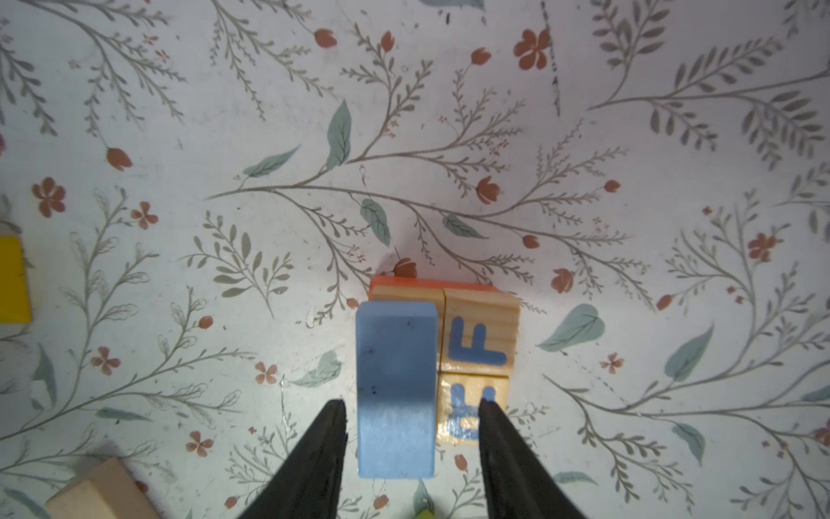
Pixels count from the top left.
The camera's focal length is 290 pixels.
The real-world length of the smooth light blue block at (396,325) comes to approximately 6.2 cm.
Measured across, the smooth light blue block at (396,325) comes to 2.8 cm.
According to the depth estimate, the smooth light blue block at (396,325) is 10.0 cm from the camera.
